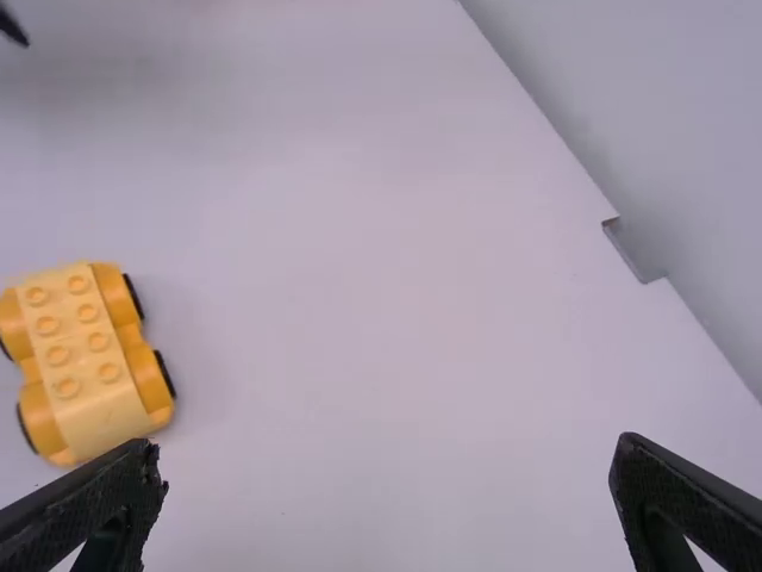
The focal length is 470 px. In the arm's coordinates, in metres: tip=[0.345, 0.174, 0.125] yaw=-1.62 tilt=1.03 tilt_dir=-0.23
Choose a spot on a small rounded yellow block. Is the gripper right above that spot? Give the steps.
Small rounded yellow block: at (97, 392)
Going straight down, the gripper lands at: (291, 530)
Gap right in the image ≈ -0.093 m
Gap up in the image ≈ 0.048 m
Image right, in the arm's axes = (cos(yaw), sin(yaw)) = (cos(-1.62), sin(-1.62)) = (-0.049, -0.999)
Image up, in the arm's axes = (-sin(yaw), cos(yaw)) = (0.999, -0.049)
Move = gap right × image right + gap up × image up = -0.093 × (-0.049, -0.999) + 0.048 × (0.999, -0.049) = (0.053, 0.091) m
New position = tip + move = (0.345, 0.174) + (0.053, 0.091) = (0.398, 0.265) m
Distance to move = √(0.053² + 0.091²) = 0.105 m
Lined up (within 0.02 m)? 0.105 ≥ 0.02, so no
